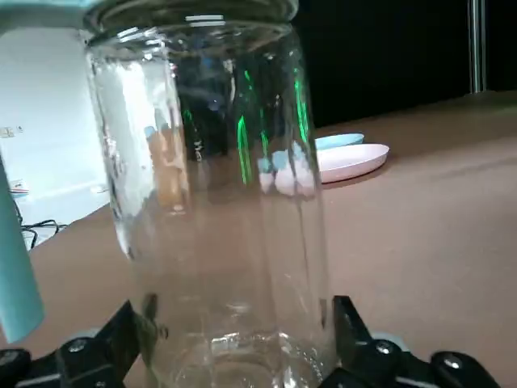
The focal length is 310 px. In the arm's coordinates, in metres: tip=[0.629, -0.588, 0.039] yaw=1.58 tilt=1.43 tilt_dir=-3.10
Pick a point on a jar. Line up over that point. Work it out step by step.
Jar: pixel (199, 89)
Spot straight below the gripper: (261, 360)
Gap right in the image: about 0.013 m, after correcting for the viewing angle (in raw pixels, the point is left of the landing spot)
Gap up in the image: about -0.027 m, after correcting for the viewing angle (in raw pixels, the point is above the landing spot)
Image right, in the arm's axes = (cos(yaw), sin(yaw)) = (cos(1.58), sin(1.58)) = (-0.009, 1.000)
Image up, in the arm's axes = (-sin(yaw), cos(yaw)) = (-1.000, -0.009)
Move = gap right * image right + gap up * image up = 0.013 * (-0.009, 1.000) + (-0.027) * (-1.000, -0.009) = (0.027, 0.013) m
New position = tip + move = (0.629, -0.588) + (0.027, 0.013) = (0.656, -0.575) m
Distance to move = sqrt(0.027^2 + 0.013^2) = 0.030 m
Already lined up (within 0.02 m)? 0.030 >= 0.02, so no
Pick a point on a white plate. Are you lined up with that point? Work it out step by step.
White plate: pixel (356, 166)
Spot straight below the gripper: (261, 360)
Gap right in the image: about 0.141 m
Gap up in the image: about 0.308 m
Image right, in the arm's axes = (cos(yaw), sin(yaw)) = (cos(1.58), sin(1.58)) = (-0.009, 1.000)
Image up, in the arm's axes = (-sin(yaw), cos(yaw)) = (-1.000, -0.009)
Move = gap right * image right + gap up * image up = 0.141 * (-0.009, 1.000) + 0.308 * (-1.000, -0.009) = (-0.309, 0.138) m
New position = tip + move = (0.629, -0.588) + (-0.309, 0.138) = (0.320, -0.450) m
Distance to move = sqrt((-0.309)^2 + 0.138^2) = 0.338 m
Lined up (within 0.02 m)? 0.338 >= 0.02, so no
